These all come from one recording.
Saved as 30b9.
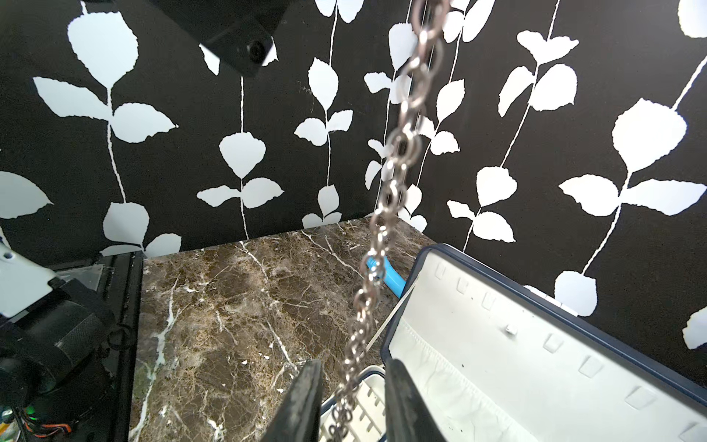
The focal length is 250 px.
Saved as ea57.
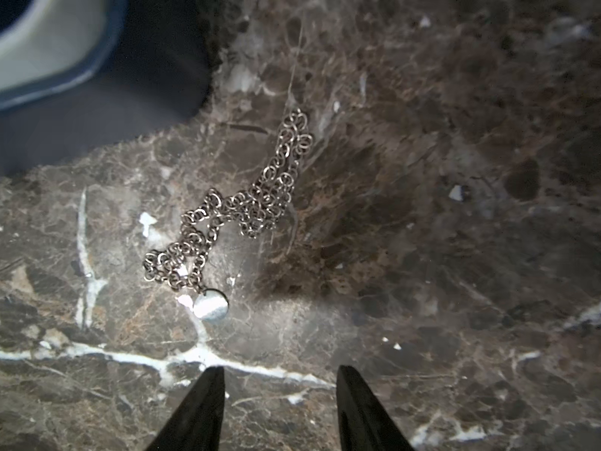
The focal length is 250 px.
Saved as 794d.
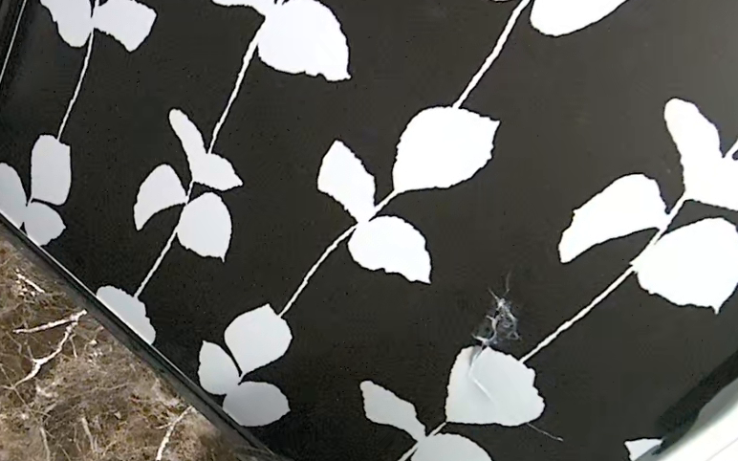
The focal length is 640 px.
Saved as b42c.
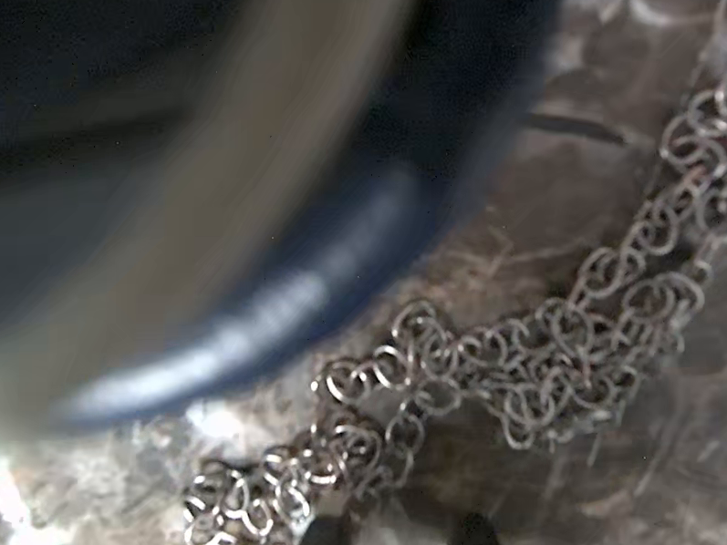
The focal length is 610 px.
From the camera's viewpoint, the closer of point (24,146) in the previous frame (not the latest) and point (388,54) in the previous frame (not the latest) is point (388,54) in the previous frame (not the latest).
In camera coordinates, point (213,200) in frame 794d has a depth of 783 mm.
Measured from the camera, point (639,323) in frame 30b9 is 434 mm away.
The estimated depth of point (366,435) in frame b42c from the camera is 101 mm.
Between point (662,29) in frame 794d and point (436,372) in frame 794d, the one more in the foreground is point (662,29) in frame 794d.
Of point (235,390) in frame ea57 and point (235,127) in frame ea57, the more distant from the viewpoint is point (235,390) in frame ea57.
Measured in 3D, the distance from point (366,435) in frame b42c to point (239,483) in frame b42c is 23 mm.
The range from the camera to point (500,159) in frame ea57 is 123 mm.
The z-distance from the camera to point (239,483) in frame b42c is 107 mm.
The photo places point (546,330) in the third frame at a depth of 733 mm.
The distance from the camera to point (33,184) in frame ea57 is 111 mm.
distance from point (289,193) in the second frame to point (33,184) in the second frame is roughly 124 mm
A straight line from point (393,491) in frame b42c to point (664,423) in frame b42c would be 44 mm long.
